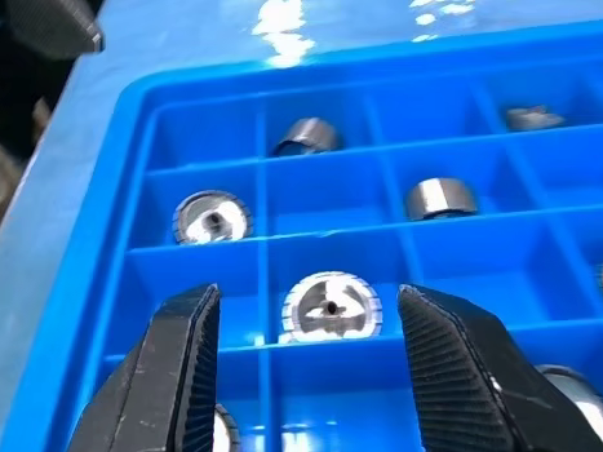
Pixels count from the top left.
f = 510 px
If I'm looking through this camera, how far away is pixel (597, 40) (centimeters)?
Approximately 24.4 centimeters
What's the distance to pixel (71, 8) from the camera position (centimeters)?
Approximately 15.6 centimeters
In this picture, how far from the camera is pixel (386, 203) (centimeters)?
Approximately 22.1 centimeters
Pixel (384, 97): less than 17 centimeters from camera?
No
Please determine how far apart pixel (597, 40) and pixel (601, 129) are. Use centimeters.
Approximately 4.9 centimeters
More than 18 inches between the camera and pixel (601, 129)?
No
